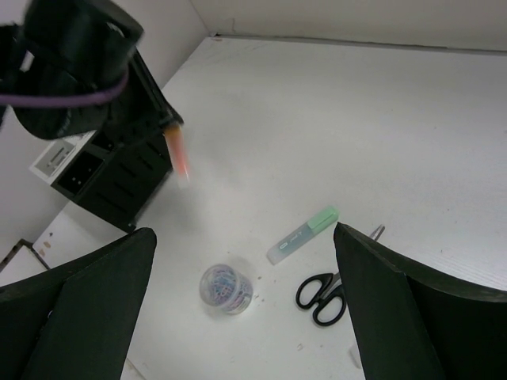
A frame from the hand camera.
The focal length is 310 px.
Tapping the scissors on its right edge sends it which way, away from the centre or toward the centre of the image?
Toward the centre.
If you read the photo like a line of Hebrew text, does the scissors come after or before the middle?
Before.
